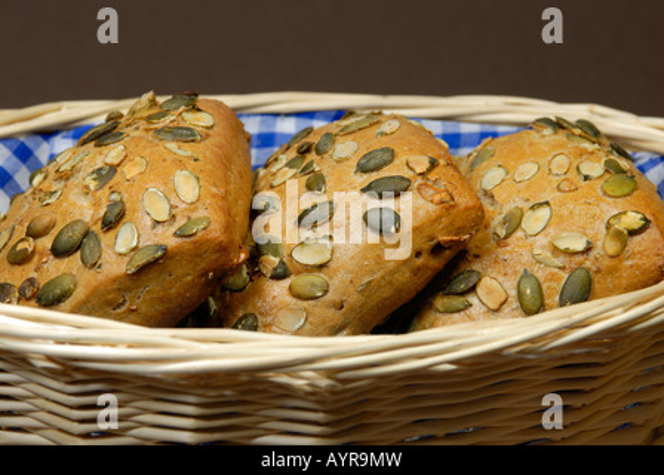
- How much jaw opening does the pumpkin seed at (529, 293) require? Measure in mm. Leave out the unit.
= 7
- How far does the bread roll at (349, 229) lie from the point of view of this shot? Measure in mm. Leave out the unit.
= 350
- the depth at the pumpkin seed at (529, 293)? Measure in mm. Leave out the unit.
= 352
- what length is the pumpkin seed at (529, 293)
Measure in mm. Leave out the unit.
= 13
